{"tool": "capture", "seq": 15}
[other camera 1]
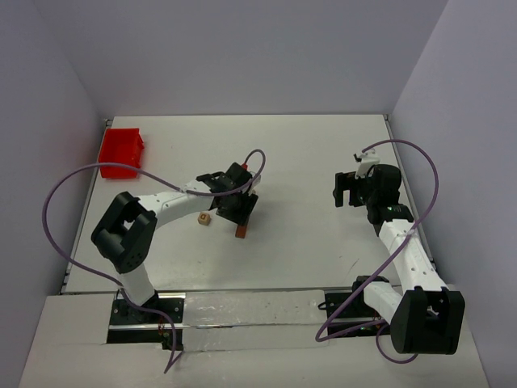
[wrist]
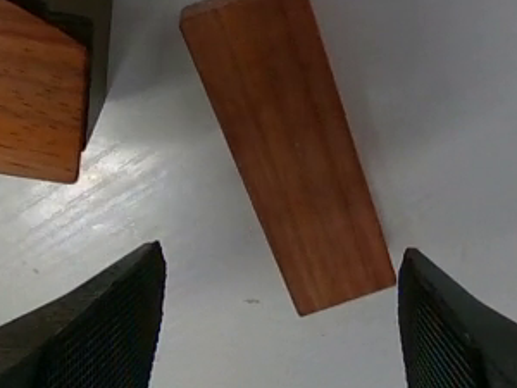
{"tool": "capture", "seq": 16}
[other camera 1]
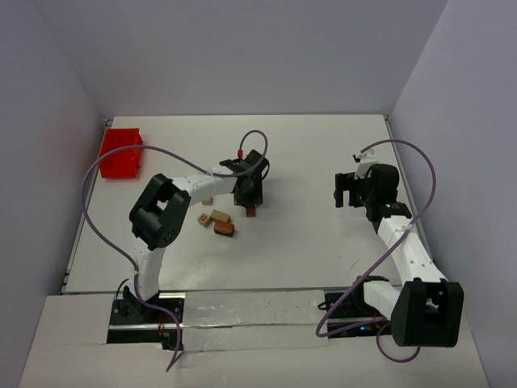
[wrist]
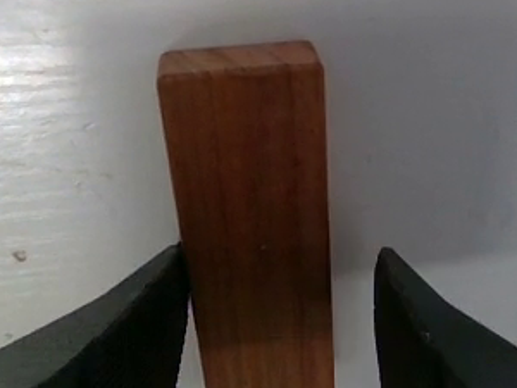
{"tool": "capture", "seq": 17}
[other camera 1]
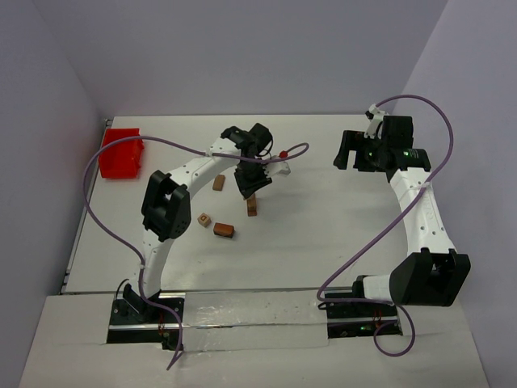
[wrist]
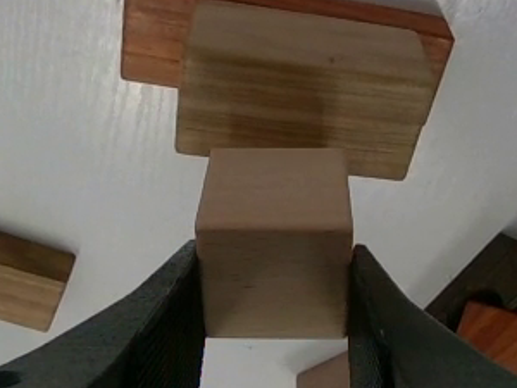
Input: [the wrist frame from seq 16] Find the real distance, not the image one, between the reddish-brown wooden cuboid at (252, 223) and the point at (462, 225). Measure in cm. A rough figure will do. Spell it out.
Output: Five centimetres
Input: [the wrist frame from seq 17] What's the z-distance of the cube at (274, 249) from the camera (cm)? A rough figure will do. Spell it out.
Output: Thirteen centimetres
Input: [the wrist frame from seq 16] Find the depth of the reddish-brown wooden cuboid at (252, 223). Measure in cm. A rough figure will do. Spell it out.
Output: Thirteen centimetres
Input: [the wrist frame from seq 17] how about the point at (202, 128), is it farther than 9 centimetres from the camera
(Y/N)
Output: Y
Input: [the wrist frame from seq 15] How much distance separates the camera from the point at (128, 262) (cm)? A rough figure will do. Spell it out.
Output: Thirteen centimetres
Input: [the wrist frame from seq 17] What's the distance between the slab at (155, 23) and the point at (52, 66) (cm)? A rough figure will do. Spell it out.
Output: Four centimetres
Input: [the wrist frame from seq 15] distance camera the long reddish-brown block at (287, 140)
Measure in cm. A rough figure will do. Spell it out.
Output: Sixteen centimetres
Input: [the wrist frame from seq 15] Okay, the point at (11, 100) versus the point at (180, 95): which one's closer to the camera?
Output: The point at (11, 100)
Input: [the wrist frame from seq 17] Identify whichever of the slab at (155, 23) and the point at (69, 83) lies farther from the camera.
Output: The point at (69, 83)
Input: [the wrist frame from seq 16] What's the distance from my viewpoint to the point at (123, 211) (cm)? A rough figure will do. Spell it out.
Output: Fifteen centimetres
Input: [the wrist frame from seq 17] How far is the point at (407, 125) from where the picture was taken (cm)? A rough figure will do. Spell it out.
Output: Sixteen centimetres
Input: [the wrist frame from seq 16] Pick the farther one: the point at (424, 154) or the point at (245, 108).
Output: The point at (424, 154)
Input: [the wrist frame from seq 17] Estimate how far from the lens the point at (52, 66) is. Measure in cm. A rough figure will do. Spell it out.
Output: Twenty-one centimetres
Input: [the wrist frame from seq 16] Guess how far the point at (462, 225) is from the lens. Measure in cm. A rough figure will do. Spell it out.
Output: Fifteen centimetres
